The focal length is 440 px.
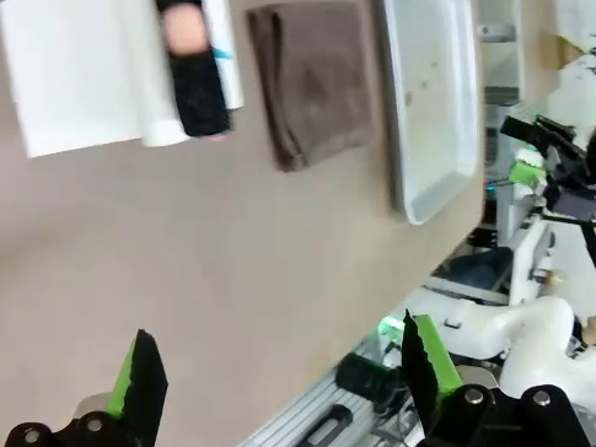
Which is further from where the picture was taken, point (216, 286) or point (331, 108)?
point (331, 108)

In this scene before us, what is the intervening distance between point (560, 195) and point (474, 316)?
21.02 inches

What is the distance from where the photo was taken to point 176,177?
1.099ft

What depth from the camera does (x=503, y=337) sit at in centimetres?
81.3

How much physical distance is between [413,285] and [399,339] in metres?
0.253

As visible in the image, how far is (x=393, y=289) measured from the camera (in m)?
0.658

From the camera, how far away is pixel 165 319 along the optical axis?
0.347 meters

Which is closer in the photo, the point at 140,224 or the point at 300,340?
the point at 140,224

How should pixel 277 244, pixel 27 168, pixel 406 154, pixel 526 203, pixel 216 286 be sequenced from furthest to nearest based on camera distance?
pixel 526 203 > pixel 406 154 > pixel 277 244 > pixel 216 286 > pixel 27 168

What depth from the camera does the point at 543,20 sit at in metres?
1.932

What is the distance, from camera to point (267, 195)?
0.415 metres

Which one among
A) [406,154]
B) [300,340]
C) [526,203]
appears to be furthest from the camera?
[526,203]

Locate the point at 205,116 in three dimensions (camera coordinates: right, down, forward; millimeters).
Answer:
(-35, -41, 162)

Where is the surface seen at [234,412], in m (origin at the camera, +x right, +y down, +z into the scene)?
(-0.065, 0.196, 0.430)

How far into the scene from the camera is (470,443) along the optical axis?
0.272 ft

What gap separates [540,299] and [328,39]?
2.485ft

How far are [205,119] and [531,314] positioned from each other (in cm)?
87.2

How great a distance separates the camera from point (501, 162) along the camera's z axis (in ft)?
5.978

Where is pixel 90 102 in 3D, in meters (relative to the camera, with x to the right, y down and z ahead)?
(-0.118, -0.069, 0.227)

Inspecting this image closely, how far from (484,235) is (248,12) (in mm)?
1915

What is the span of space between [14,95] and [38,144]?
0.117 ft

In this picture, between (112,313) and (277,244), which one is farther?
(277,244)

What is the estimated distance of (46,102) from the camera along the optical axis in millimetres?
228
